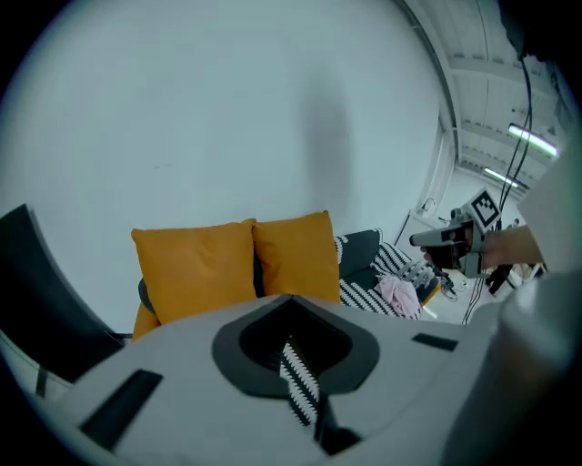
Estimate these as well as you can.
depth excess of the spot at (366, 283) over the spot at (223, 157): 19.3 inches
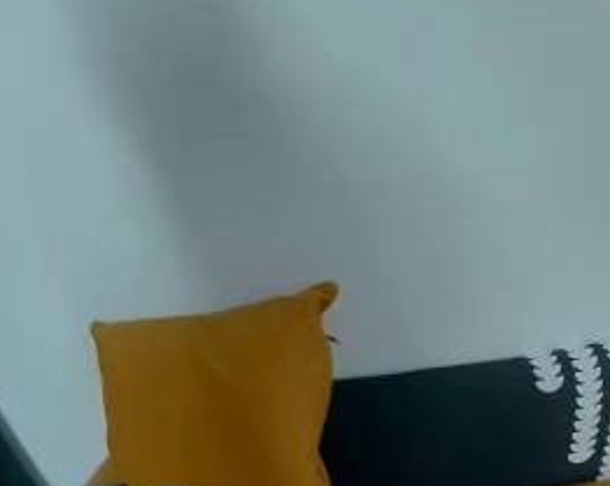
depth excess of the spot at (29, 233) over the spot at (327, 47): 2.8 inches
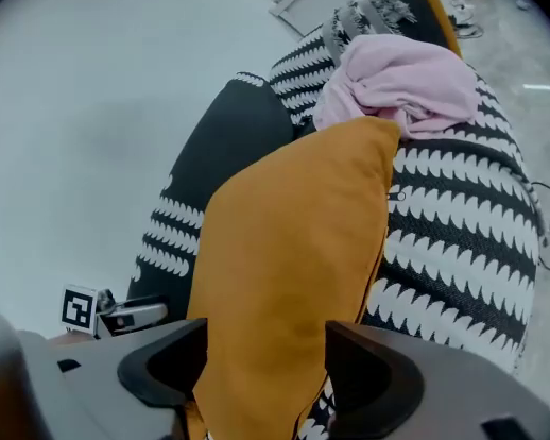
depth excess of the spot at (222, 136) over the spot at (173, 212): 2.3 inches
